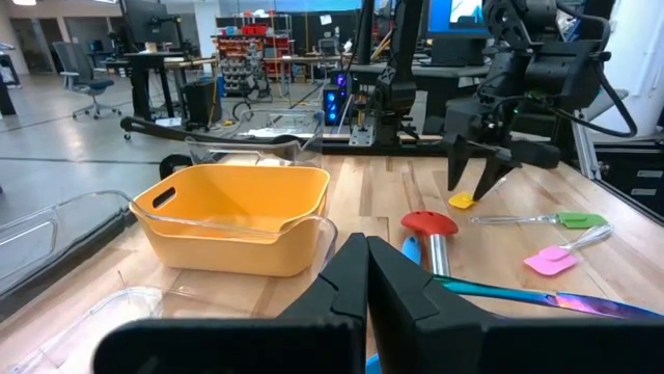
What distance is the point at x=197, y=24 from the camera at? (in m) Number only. 4.33
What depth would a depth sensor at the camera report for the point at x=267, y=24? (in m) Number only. 4.33
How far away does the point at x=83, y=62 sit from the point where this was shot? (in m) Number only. 3.93
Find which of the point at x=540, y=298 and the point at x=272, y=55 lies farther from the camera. point at x=272, y=55
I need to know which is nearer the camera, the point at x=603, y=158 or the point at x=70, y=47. point at x=603, y=158
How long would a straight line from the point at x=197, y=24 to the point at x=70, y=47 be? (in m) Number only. 1.45
